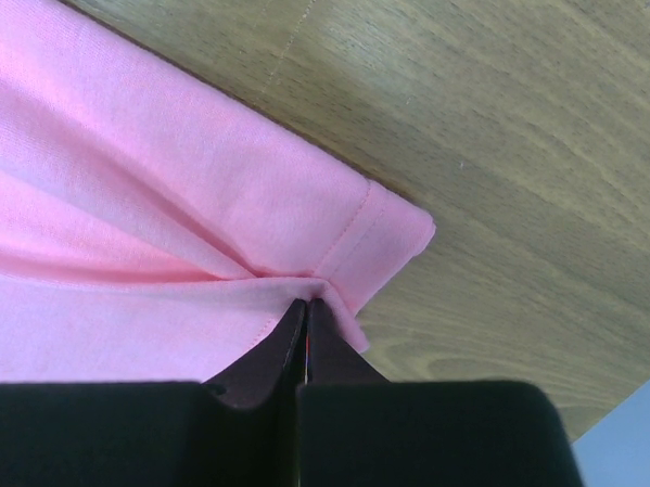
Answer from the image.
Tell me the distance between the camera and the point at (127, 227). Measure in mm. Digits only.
125
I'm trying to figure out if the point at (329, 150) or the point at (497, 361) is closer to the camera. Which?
point at (329, 150)
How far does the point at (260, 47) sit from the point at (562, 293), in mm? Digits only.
142
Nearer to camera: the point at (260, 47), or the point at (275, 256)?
point at (260, 47)
